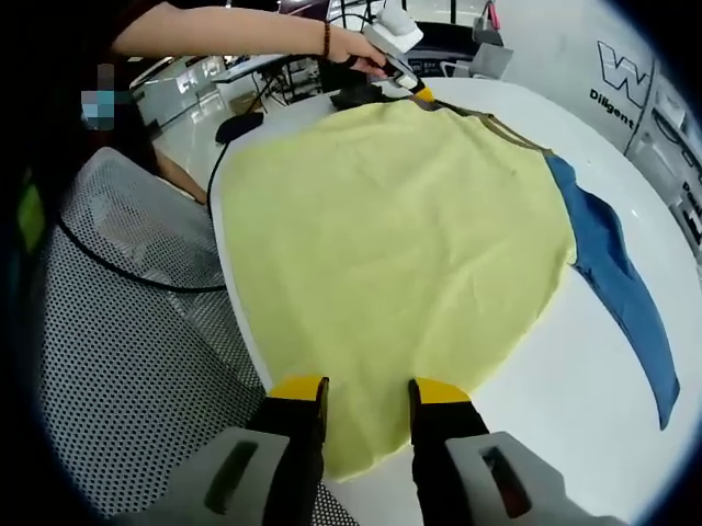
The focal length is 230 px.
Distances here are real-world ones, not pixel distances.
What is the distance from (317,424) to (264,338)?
0.084 metres

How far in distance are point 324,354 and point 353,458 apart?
0.066 meters

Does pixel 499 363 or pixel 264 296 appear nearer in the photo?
pixel 499 363

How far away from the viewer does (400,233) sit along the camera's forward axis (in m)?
0.171

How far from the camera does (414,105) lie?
0.282 meters

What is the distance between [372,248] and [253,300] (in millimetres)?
95

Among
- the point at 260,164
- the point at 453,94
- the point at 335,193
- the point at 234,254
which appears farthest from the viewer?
the point at 453,94

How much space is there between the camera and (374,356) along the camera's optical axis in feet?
0.423

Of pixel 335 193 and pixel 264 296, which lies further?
pixel 335 193

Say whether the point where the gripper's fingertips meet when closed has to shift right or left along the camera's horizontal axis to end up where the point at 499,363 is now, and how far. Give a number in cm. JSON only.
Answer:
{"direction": "right", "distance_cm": 7.2}

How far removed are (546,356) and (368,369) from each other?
0.123 meters

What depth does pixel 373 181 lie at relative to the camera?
203mm

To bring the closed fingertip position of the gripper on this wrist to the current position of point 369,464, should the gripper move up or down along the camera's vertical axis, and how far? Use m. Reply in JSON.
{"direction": "down", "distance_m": 0.050}

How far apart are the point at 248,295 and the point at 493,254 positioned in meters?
0.186

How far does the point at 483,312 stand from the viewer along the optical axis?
5.34 inches

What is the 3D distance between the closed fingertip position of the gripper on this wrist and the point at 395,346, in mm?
15

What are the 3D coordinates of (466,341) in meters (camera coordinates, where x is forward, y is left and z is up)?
(0.128, -0.062, -0.041)

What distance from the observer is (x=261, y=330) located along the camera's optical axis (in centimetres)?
14.3

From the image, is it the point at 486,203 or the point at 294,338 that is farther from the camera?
the point at 486,203

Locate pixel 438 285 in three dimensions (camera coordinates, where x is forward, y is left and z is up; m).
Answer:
(0.148, -0.049, -0.007)

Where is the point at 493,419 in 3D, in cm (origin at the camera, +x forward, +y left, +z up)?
(10.2, -7.6, -8.6)

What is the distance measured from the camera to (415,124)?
261mm

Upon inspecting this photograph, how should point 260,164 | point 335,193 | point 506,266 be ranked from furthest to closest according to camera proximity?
point 260,164, point 335,193, point 506,266

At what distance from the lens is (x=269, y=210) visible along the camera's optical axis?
0.650 feet

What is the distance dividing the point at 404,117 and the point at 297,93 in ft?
11.034

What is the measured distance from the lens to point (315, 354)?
0.434ft

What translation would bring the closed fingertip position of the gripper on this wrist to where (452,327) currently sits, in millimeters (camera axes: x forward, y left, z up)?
(6, -43, 23)
